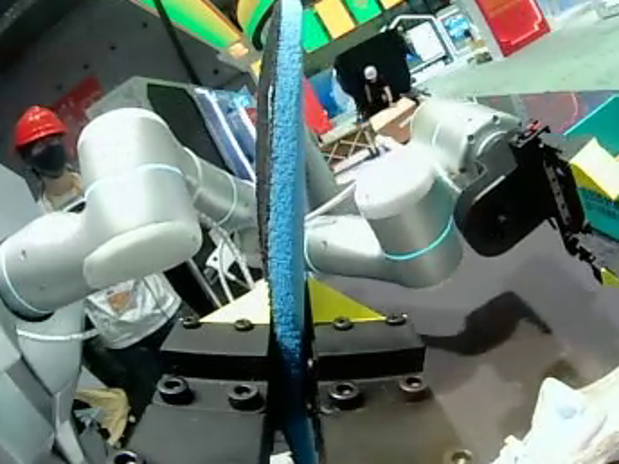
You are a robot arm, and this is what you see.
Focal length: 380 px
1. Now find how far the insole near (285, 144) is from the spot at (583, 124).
~0.88 m
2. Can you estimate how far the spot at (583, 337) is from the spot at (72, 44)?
Just about 8.64 m.
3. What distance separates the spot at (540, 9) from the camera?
Approximately 5.52 m.
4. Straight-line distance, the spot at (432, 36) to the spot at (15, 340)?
I get 8.07 m.
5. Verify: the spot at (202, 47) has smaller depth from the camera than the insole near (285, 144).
no
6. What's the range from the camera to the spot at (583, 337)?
0.43 m.
